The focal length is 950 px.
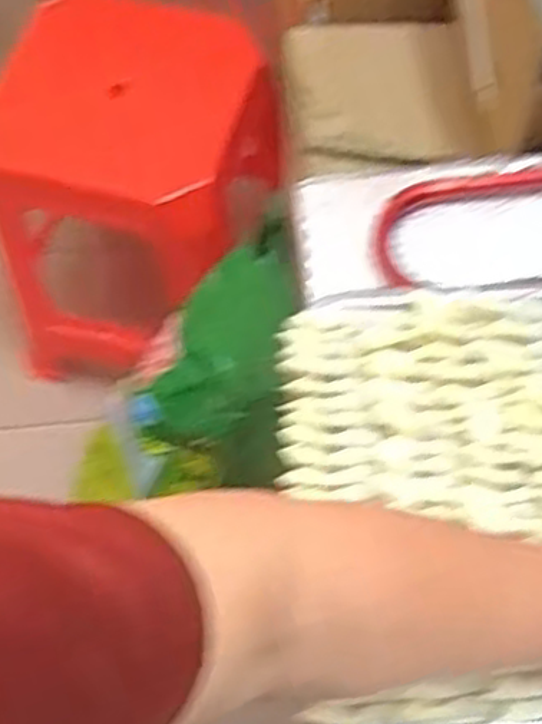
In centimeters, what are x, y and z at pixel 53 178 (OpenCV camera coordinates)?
(-24.9, -21.1, 116.6)

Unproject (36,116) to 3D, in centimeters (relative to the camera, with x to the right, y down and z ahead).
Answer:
(-26.9, -28.3, 117.6)

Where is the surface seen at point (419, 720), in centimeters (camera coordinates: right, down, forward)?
(8.3, 20.2, 51.6)

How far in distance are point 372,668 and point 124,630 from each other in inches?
5.17

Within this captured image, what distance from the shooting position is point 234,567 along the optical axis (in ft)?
1.11

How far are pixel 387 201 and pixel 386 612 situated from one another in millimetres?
420

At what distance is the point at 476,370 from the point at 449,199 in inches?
6.53

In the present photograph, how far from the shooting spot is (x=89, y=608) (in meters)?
0.27

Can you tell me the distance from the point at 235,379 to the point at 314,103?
0.29m

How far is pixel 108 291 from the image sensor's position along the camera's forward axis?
5.656ft

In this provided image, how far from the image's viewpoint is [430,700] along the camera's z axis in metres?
0.52

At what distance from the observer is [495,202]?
0.72m

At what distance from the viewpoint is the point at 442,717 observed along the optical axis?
0.52 metres

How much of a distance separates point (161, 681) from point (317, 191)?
1.628 feet

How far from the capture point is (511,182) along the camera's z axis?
0.72m

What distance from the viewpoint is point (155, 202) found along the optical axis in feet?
3.74

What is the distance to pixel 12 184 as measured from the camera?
117.9cm

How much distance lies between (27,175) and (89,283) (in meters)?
0.56
